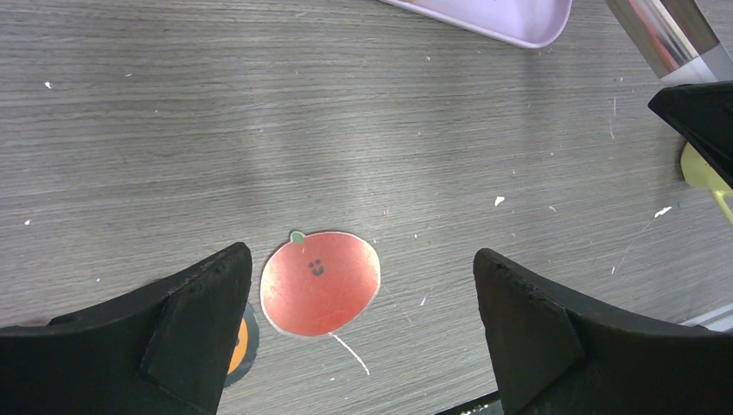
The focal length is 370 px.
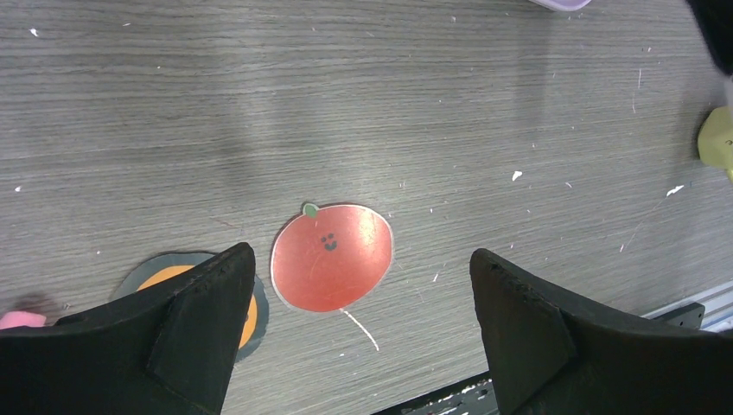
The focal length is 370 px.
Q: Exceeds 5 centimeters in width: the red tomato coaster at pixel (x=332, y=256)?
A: yep
